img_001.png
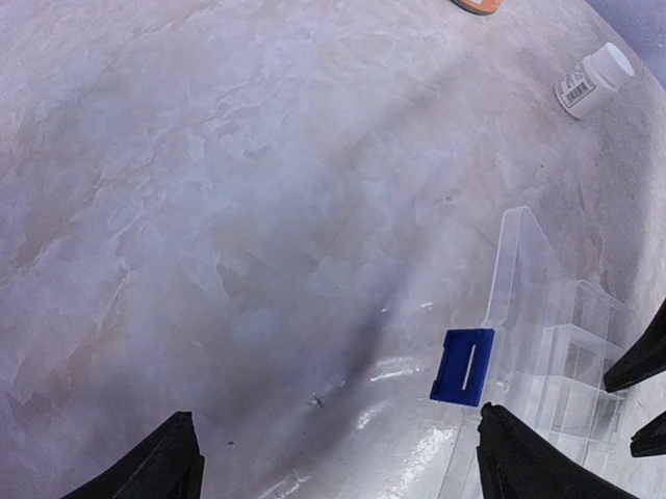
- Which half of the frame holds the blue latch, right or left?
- Right
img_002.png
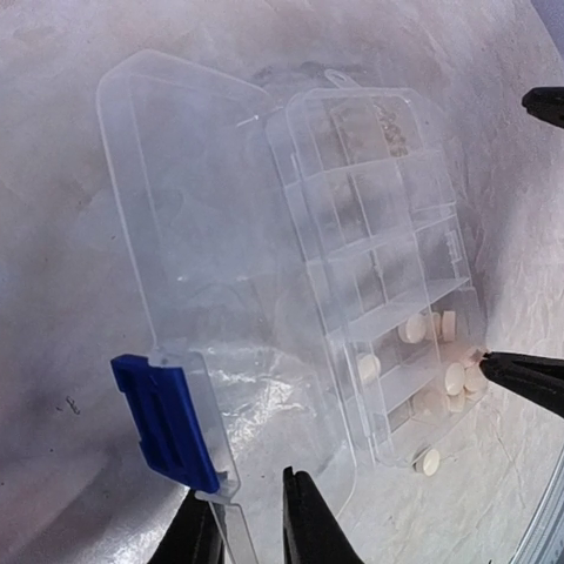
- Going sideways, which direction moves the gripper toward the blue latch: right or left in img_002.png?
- Left
